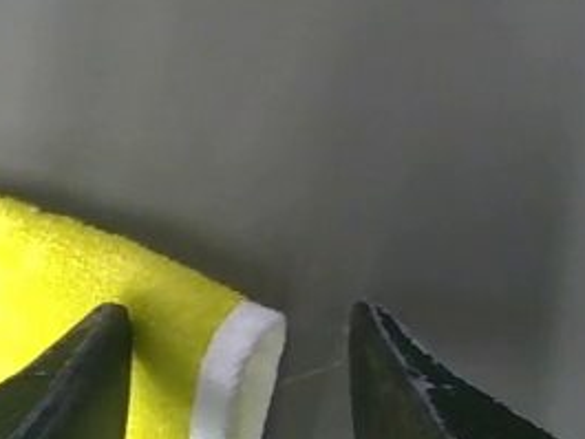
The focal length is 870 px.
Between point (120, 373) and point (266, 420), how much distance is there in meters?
0.035

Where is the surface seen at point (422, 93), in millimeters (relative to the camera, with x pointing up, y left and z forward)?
(21, -22, 145)

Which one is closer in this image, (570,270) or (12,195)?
(570,270)

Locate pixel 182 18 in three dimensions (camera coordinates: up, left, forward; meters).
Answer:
(0.036, 0.020, 0.155)

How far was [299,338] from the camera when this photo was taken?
6.12 inches

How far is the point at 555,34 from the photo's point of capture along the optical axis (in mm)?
139

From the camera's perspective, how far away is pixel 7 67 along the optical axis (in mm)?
166

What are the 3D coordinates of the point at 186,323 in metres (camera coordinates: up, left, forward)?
(-0.018, 0.018, 0.150)

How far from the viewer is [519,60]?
14.1cm

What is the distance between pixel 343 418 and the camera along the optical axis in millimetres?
155

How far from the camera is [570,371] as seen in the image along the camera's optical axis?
14.4 centimetres

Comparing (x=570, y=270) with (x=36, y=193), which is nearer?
(x=570, y=270)

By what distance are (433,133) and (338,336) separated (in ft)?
0.128

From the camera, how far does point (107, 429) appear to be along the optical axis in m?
0.122

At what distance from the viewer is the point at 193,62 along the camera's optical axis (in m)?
0.155

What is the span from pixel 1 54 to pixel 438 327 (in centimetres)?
9.7

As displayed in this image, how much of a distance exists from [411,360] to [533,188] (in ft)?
0.143

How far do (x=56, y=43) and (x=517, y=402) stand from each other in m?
0.106

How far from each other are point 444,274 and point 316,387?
31 mm

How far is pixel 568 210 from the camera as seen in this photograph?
0.463 ft
